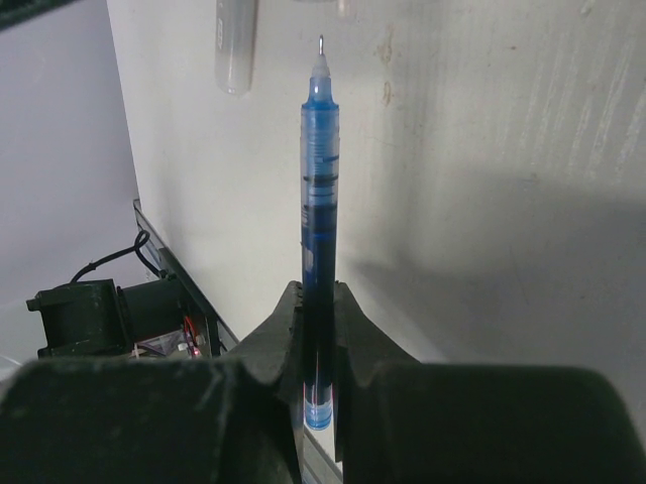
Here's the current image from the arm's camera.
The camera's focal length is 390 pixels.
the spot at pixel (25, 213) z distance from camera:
0.60 metres.
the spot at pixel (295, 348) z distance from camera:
0.09 metres.
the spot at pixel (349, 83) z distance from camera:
0.14 metres.
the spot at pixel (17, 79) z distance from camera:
0.54 metres.
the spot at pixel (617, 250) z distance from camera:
0.08 metres.
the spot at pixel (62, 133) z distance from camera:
0.59 metres.
